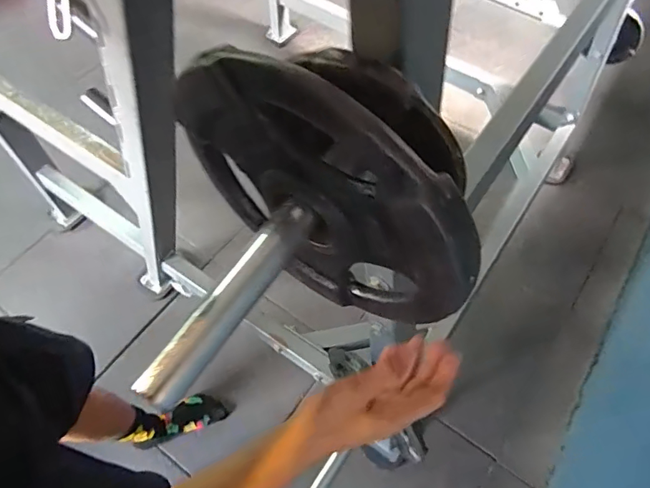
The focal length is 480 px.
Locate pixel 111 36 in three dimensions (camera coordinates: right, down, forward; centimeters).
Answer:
(-23.4, -22.8, 53.0)

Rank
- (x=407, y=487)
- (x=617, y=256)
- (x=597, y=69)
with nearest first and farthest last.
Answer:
(x=407, y=487) → (x=597, y=69) → (x=617, y=256)

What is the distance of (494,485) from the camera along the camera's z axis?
3.908ft

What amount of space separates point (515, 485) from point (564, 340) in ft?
1.335

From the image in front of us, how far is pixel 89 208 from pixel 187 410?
657mm

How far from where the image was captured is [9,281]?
146.0 centimetres

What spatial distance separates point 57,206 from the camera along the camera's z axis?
1.516 m

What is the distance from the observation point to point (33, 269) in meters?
1.475

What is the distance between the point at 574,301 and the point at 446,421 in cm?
52.4

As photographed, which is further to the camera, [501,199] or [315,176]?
[501,199]

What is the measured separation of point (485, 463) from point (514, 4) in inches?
74.13

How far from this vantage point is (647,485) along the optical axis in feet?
3.153

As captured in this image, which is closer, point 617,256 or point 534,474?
point 534,474

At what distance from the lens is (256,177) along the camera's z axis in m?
0.350

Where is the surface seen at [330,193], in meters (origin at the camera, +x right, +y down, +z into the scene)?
(0.003, -0.031, 0.300)

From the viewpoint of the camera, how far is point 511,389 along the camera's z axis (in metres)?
1.321

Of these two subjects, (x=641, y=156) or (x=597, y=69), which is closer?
(x=597, y=69)

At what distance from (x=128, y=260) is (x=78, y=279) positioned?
164 mm

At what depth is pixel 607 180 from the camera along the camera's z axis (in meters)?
1.654

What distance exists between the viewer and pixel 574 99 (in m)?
1.423

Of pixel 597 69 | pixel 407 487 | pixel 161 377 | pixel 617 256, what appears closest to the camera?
pixel 161 377

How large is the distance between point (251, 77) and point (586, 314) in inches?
55.66

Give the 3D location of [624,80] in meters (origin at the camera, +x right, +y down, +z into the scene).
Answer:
(1.357, -0.743, 2.188)
